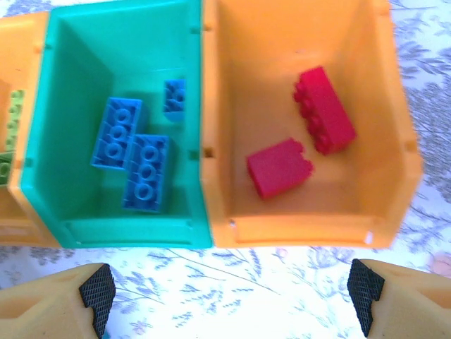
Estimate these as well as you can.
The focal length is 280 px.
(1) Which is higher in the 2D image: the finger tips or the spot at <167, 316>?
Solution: the finger tips
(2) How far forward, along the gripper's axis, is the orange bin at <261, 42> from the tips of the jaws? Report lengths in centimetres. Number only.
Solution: 18.8
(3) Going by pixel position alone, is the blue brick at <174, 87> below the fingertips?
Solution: no
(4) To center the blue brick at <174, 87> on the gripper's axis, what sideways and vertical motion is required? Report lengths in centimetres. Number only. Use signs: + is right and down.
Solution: -4.7, -3.4
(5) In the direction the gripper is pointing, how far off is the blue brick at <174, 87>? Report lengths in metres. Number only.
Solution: 0.182
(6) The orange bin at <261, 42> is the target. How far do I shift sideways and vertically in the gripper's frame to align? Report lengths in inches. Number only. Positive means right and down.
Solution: +1.1, -2.8
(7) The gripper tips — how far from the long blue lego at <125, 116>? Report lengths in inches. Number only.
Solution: 7.8
